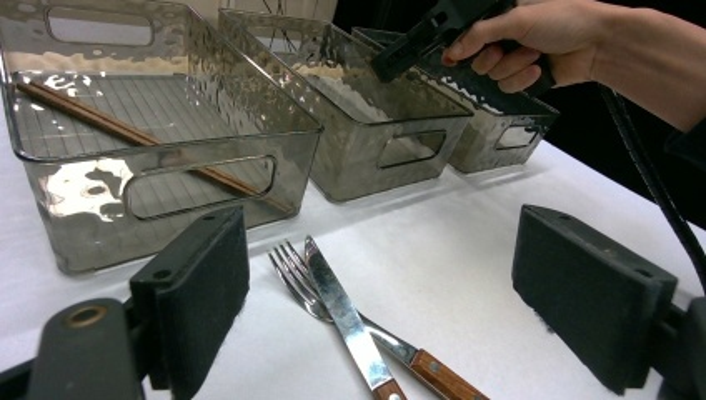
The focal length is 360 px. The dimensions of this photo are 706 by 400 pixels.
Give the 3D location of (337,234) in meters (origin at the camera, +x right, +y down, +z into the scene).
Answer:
(-0.012, 0.026, 0.277)

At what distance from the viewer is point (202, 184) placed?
0.899 ft

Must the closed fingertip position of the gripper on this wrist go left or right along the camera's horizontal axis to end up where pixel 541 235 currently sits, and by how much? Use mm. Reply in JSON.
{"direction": "right", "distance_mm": 37}

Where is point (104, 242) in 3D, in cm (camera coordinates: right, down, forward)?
(-13.0, 2.2, 18.8)

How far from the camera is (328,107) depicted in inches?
10.80

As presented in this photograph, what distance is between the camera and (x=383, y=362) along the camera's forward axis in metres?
0.196

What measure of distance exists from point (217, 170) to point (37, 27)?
0.219 metres

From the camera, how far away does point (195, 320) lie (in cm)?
6.9

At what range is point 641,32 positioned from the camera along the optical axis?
250mm

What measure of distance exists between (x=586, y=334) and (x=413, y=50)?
28.6 cm

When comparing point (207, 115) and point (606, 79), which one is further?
point (207, 115)

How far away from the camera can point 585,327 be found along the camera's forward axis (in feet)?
0.254

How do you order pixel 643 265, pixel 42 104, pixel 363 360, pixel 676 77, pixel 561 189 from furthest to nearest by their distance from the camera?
1. pixel 561 189
2. pixel 42 104
3. pixel 676 77
4. pixel 363 360
5. pixel 643 265

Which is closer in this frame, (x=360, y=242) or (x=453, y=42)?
(x=360, y=242)

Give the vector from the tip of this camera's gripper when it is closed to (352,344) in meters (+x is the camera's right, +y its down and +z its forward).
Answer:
(-0.010, 0.073, 0.087)

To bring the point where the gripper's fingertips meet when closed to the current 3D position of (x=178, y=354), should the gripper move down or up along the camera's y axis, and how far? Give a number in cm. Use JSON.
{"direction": "down", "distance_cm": 2.0}

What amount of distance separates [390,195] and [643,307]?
0.899 feet

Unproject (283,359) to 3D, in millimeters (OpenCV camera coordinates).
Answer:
(-36, 83, 189)

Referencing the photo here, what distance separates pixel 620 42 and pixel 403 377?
10.81 inches

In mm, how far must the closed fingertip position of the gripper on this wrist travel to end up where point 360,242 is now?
164

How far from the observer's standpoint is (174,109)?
0.349 m

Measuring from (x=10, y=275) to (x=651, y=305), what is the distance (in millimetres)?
257

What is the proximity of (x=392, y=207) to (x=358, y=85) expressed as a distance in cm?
22.8

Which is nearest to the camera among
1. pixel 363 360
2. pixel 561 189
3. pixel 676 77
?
pixel 363 360

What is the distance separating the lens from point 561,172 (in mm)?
505

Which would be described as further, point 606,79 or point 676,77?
point 606,79

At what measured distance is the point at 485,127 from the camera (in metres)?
0.375
